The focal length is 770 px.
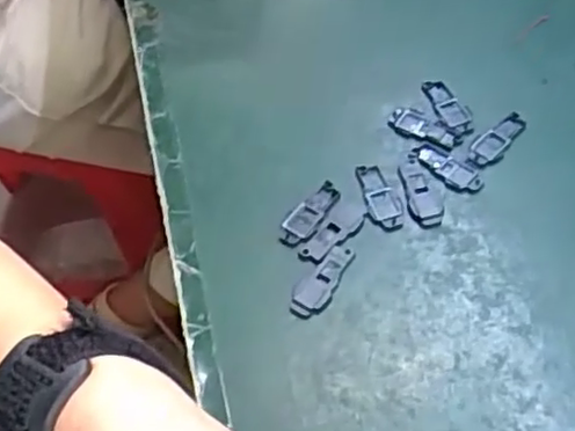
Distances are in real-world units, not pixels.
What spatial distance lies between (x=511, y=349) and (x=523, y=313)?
0.019m

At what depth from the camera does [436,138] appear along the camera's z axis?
1.310 ft

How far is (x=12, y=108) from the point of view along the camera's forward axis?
0.731m

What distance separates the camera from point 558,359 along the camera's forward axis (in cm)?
32.7

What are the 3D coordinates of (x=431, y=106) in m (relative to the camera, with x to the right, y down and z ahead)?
(0.078, -0.059, 0.411)

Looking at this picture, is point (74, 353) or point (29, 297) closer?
point (74, 353)

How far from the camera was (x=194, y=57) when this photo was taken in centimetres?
45.2

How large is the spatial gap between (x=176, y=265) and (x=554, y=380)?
0.178 metres

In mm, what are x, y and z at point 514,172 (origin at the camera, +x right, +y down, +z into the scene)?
(115, -22, 387)

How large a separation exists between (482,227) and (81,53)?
490 millimetres

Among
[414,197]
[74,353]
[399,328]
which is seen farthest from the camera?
[414,197]

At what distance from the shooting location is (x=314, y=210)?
378mm

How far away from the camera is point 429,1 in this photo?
0.458 meters

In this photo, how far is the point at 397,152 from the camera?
39.6 cm

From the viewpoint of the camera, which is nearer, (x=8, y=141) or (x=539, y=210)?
(x=539, y=210)

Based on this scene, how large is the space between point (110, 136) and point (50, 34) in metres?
0.109

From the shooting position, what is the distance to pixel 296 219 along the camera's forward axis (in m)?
0.378

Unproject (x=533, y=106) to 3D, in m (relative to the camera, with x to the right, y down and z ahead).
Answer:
(0.132, -0.059, 0.407)

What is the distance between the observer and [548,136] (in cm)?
39.9

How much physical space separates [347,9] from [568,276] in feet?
0.693

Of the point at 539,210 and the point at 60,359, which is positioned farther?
the point at 539,210

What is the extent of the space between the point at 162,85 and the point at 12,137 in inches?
14.66

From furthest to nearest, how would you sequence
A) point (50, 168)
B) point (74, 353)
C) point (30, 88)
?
point (50, 168) > point (30, 88) > point (74, 353)
